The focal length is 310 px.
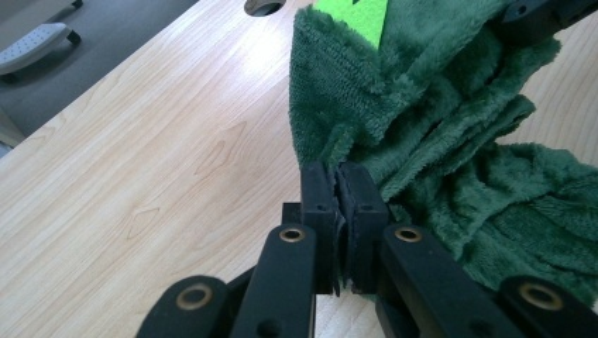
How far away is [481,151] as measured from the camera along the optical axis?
6.99 inches

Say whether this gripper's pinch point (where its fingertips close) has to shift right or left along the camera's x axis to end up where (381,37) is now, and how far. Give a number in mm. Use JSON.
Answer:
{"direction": "right", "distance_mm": 18}

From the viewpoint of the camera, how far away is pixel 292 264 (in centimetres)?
6.2

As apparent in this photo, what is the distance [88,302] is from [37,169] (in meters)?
0.154

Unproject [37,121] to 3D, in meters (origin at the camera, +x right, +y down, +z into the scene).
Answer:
(-1.000, -0.182, 1.159)

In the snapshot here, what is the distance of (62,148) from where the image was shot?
293 mm

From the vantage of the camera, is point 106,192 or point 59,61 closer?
point 106,192

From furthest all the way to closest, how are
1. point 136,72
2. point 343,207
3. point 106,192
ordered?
1. point 136,72
2. point 106,192
3. point 343,207

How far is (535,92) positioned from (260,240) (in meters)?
0.230

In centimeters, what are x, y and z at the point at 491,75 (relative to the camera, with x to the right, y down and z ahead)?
(8.5, -4.2, 13.5)

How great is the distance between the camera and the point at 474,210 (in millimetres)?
162

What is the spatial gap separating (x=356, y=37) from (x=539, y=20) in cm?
7.8

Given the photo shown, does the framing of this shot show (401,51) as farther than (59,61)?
No

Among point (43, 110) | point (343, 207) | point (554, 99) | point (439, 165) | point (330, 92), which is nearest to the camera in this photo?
point (343, 207)

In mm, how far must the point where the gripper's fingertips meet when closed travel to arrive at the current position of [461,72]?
82

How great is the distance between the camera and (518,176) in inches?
6.58

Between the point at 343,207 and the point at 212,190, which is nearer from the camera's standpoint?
the point at 343,207

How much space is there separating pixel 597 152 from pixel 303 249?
23.4 centimetres

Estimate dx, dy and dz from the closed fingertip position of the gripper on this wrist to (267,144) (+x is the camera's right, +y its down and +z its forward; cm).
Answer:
(-3.6, -2.8, 13.6)

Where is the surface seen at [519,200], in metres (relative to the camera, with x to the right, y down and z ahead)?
(0.118, 0.017, 0.162)

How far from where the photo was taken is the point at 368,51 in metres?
0.097

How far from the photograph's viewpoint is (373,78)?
97 mm

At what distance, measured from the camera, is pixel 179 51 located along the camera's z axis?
33.2 cm

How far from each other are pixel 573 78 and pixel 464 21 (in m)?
0.203

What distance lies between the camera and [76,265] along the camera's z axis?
0.753 ft

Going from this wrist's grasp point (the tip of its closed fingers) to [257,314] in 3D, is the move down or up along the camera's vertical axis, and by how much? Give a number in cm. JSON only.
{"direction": "down", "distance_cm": 1.6}

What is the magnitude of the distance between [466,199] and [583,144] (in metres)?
0.109
